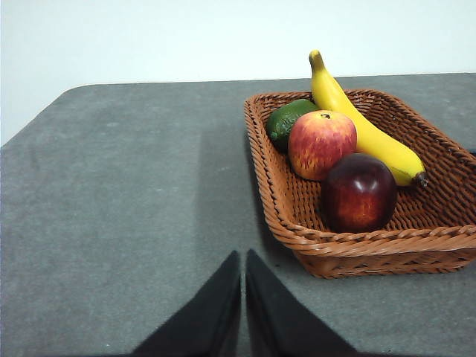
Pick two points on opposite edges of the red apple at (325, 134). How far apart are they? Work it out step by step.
Actual size ≈ 7.4 cm
Edges: (291, 165), (347, 116)
Apparent size = √((347 - 291)² + (165 - 116)²) = 74 px
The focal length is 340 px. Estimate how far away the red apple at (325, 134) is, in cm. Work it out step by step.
Distance = focal length × actual size / apparent size = 340 × 7.4 / 74 = 34.0 cm
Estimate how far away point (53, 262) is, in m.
0.28
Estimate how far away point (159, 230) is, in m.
0.31
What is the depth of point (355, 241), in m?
0.21
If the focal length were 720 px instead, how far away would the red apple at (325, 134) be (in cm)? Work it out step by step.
Distance = focal length × actual size / apparent size = 720 × 7.4 / 74 = 72.0 cm
